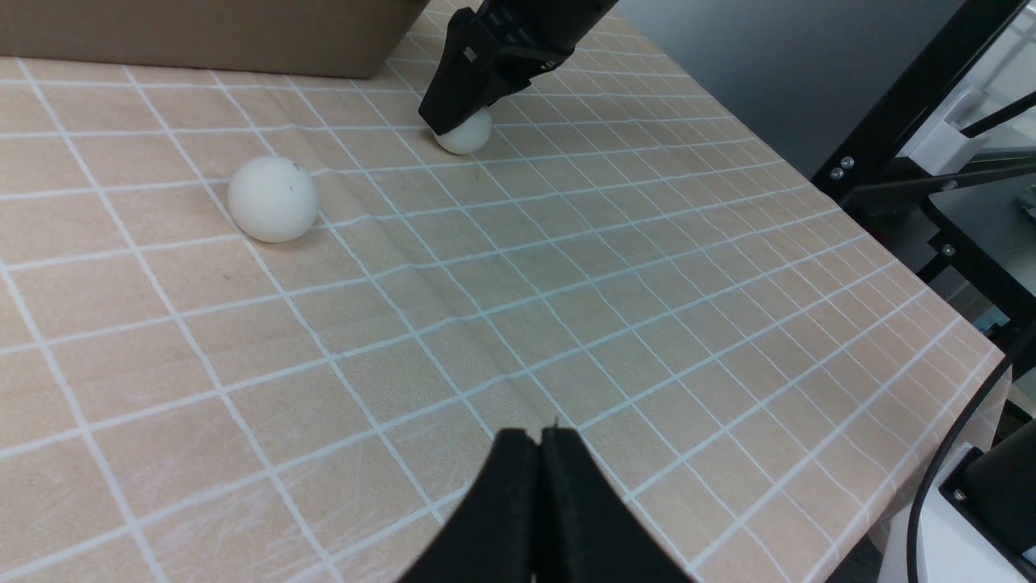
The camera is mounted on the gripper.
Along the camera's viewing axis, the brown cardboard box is 443 millimetres out.
